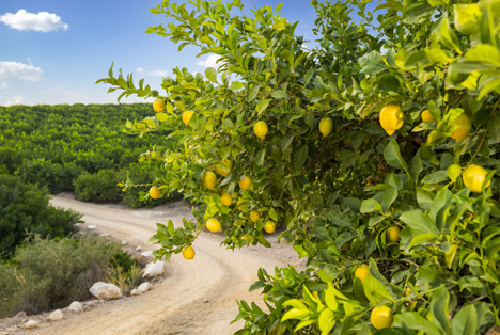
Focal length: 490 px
- Say which is more distant from the camera: the green leaf at column 419, row 222 or the ripe lemon at column 391, row 118.
- The ripe lemon.
- Hey, how wide's the ripe lemon at column 391, row 118?
- 0.2 feet.
- How far is the ripe lemon at column 391, row 118 from the green leaf at column 419, row 222?
- 1.0 feet.
